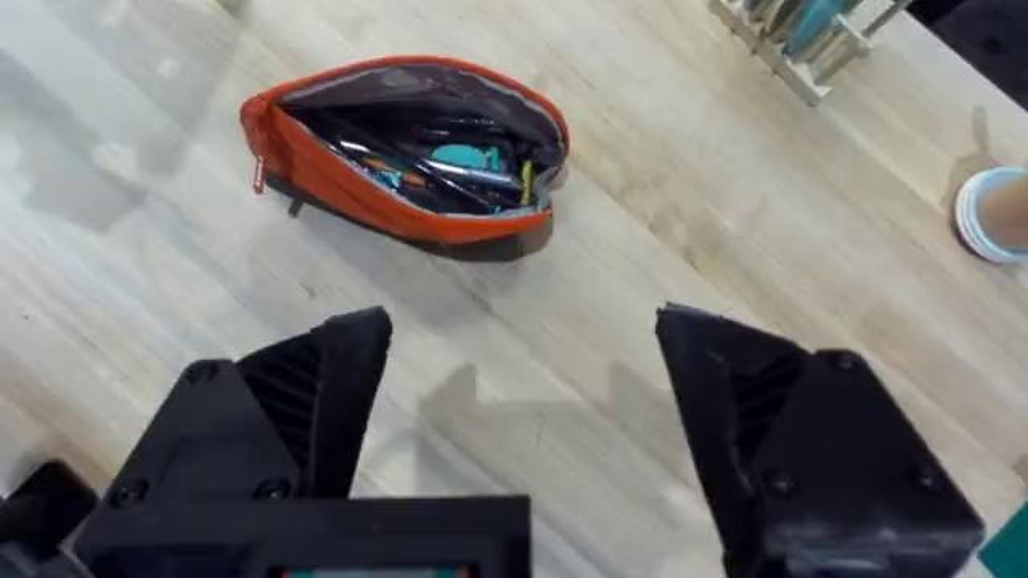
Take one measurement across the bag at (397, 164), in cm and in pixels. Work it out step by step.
True span ~ 12.4 cm
Opposite edges: (378, 231), (428, 57)
Span in pixels = sqrt((428 - 378)**2 + (231 - 57)**2) = 181 px
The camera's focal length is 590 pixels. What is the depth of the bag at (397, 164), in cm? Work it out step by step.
Distance from the camera = focal length * true span / span in pixels = 590 * 12.4 / 181 = 40.4 cm
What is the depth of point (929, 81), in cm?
51.9
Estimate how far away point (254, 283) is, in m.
0.439
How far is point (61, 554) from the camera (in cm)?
40.3
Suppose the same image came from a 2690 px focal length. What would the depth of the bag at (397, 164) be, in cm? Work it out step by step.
Distance from the camera = focal length * true span / span in pixels = 2690 * 12.4 / 181 = 184.3 cm
